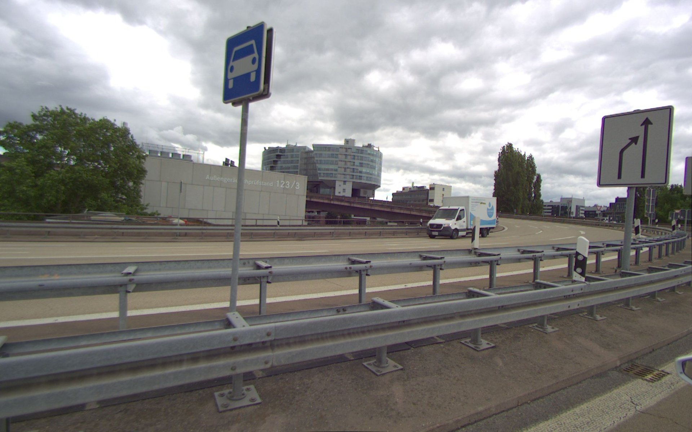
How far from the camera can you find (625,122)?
798 cm

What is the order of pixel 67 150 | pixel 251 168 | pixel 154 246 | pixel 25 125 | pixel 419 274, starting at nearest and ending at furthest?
pixel 419 274 < pixel 154 246 < pixel 25 125 < pixel 67 150 < pixel 251 168

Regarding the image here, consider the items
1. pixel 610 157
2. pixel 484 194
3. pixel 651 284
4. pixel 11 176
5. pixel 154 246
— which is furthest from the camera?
pixel 11 176

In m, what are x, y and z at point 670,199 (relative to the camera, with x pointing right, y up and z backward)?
(54.35, 3.01, -59.87)

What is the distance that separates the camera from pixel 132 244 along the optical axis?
44.4ft

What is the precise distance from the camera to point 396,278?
22.8 feet

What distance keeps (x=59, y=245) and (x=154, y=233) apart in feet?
21.8

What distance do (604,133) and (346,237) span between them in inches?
598

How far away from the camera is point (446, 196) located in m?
26.9

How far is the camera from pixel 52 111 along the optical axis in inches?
1681

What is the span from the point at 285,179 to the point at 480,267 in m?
67.1

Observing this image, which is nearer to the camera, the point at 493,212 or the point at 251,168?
the point at 493,212

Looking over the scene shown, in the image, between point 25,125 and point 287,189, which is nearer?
point 25,125

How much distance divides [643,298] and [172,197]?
68.7m

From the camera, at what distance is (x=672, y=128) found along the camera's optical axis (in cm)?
733

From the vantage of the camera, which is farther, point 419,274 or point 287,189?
point 287,189

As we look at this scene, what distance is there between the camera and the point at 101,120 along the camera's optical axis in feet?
139

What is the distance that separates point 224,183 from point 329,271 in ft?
222

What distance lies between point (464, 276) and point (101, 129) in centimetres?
4784

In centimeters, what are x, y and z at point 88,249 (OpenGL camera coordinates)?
(-818, -92, -1113)

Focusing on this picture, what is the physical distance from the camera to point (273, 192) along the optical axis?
7225cm

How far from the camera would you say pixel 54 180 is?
38259 mm

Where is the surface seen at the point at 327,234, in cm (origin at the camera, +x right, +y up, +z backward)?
(-138, -97, -2278)
